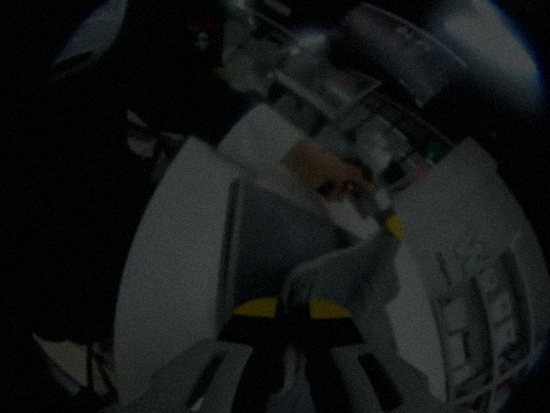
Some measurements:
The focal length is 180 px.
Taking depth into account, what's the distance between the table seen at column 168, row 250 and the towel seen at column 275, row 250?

119 mm

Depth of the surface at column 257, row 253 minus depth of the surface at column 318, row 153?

-88 mm

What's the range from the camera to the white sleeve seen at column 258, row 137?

243 mm

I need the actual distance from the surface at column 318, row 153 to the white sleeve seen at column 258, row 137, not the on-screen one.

99 mm

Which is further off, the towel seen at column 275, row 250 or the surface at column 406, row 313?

the surface at column 406, row 313

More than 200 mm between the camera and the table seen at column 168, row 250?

no

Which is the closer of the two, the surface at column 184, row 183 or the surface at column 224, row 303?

the surface at column 224, row 303

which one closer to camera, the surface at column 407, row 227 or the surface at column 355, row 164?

the surface at column 355, row 164

